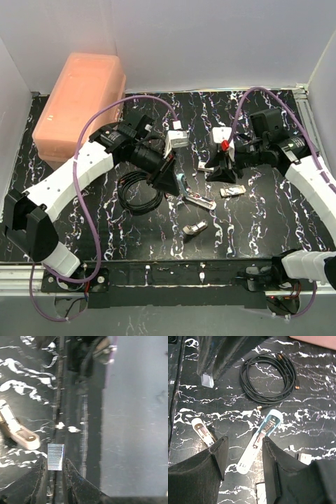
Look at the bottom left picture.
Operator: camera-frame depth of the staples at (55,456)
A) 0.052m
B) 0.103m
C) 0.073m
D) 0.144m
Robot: D
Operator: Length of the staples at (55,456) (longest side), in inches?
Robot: 0.8in
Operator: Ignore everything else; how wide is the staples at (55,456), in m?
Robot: 0.012m
